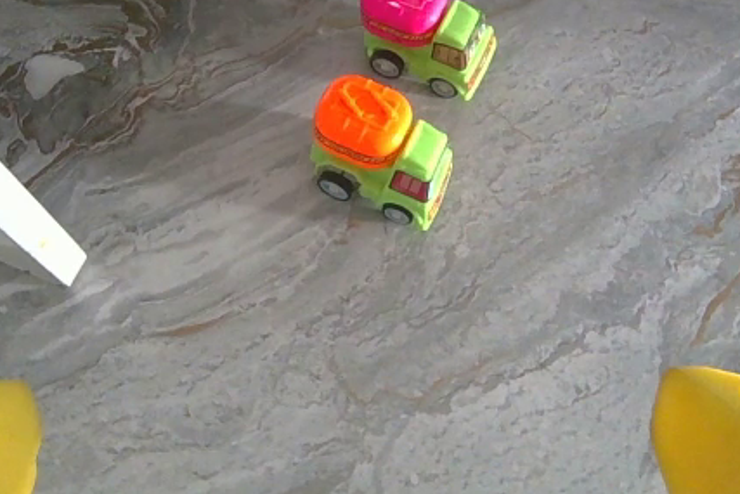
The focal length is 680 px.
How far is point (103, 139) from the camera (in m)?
0.24
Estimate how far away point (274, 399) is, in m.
0.21
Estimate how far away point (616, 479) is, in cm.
20.1
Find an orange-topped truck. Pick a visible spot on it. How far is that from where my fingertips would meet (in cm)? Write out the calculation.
Where the fingertips would meet: at (340, 411), depth: about 9.3 cm
Orange-topped truck: at (375, 153), depth: about 21.1 cm
Forward = object depth - fingertip depth = 21.1 - 9.3 = 11.8 cm
Right of the fingertips: about 1.2 cm
Down from the fingertips: about -3.6 cm
Total distance = sqrt(forward^2 + right^2 + down^2) = sqrt(11.8^2 + 1.2^2 + (-3.6)^2) = 12.4 cm
